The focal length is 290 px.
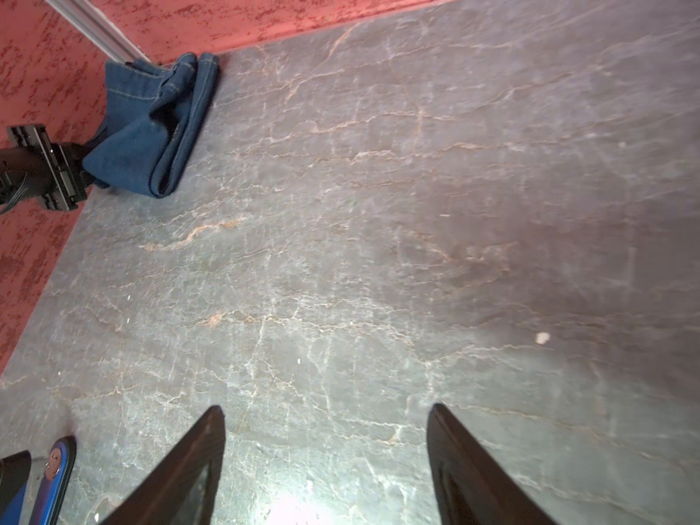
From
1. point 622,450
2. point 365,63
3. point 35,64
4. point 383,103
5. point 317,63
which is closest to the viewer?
point 622,450

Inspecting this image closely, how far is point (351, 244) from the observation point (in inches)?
10.24

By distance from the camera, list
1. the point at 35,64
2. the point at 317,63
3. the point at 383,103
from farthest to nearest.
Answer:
1. the point at 35,64
2. the point at 317,63
3. the point at 383,103

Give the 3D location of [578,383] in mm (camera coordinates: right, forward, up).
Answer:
(128, 183, -64)

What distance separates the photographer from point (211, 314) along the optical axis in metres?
0.29

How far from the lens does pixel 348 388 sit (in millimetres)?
226

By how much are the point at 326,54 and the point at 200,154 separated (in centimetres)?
20.3

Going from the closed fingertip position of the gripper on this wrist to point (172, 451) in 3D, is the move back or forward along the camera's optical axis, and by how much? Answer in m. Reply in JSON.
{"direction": "back", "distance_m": 0.023}

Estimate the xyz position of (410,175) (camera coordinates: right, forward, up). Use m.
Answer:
(0.050, 0.259, 0.070)

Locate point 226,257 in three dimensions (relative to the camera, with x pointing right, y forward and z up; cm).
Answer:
(-13.5, 31.0, 0.5)

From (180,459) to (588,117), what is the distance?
293 millimetres

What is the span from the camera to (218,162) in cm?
36.3

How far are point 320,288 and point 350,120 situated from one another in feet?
0.54

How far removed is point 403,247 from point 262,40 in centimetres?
37.5

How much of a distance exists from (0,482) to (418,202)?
46.5cm

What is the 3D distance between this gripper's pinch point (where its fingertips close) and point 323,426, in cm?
14.6

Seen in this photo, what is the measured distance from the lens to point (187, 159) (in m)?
0.39

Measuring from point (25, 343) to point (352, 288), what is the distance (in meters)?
0.54

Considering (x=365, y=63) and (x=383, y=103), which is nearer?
(x=383, y=103)

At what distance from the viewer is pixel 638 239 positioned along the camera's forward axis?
0.19 m

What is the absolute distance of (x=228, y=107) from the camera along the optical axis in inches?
15.25

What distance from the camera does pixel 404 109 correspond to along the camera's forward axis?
280mm

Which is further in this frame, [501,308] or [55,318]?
[55,318]

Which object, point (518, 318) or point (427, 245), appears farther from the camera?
point (427, 245)

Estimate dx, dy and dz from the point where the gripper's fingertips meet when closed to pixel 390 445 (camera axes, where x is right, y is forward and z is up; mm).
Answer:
(37, 111, -67)

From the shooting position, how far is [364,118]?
0.966ft

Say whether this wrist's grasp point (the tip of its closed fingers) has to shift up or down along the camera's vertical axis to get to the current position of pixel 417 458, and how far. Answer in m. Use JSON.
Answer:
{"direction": "down", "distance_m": 0.070}
